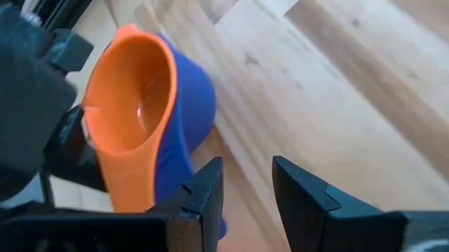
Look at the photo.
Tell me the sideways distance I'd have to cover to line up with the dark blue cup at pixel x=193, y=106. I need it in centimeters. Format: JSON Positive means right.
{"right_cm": -3}

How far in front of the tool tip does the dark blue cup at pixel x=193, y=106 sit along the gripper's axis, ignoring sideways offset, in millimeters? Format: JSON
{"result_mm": 37}

